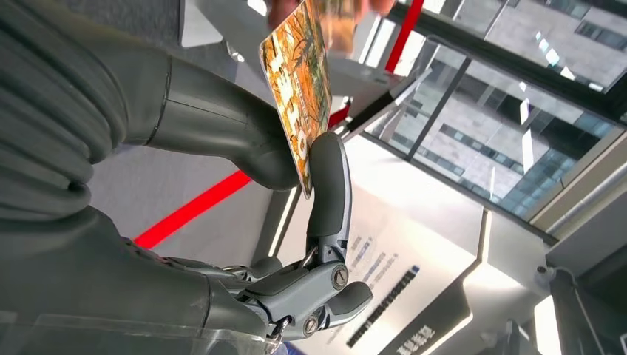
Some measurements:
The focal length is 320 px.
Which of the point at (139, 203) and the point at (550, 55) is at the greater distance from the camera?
The point at (550, 55)
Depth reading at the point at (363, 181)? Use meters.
2.96 m
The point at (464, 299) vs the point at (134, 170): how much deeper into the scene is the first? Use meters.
0.76 m
